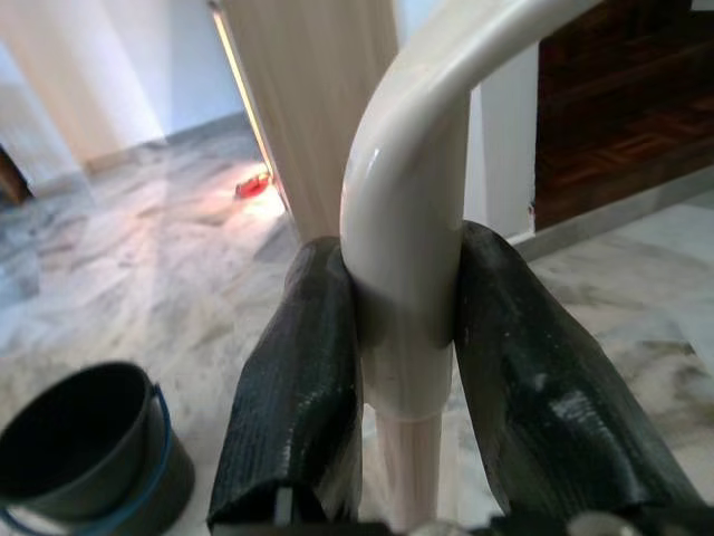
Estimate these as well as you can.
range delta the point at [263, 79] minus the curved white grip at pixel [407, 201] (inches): 43.5
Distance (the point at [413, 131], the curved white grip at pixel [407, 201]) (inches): 0.4
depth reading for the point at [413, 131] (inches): 2.4
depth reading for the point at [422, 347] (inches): 3.4
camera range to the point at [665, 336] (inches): 36.8
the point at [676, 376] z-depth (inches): 34.2
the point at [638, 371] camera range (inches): 35.0
